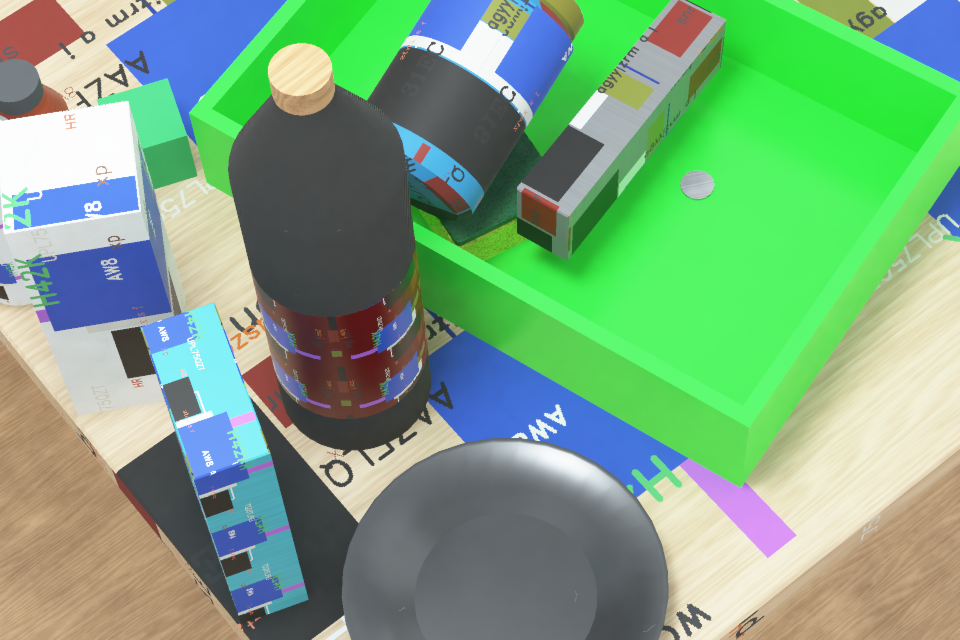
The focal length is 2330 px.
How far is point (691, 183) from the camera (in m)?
1.411
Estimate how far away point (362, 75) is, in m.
1.462
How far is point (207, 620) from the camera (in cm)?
229.4
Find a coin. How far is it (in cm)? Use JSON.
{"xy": [697, 185], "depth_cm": 141.0}
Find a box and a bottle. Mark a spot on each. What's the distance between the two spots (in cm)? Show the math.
Box: at (619, 127), depth ≈ 133.9 cm
Bottle: at (332, 255), depth ≈ 115.0 cm
Offset across the image ≈ 17.2 cm
Depth offset = 133.9 - 115.0 = 18.9 cm
Total distance = sqrt(offset across the image^2 + depth offset^2) = sqrt(17.2^2 + 18.9^2) = 25.6 cm
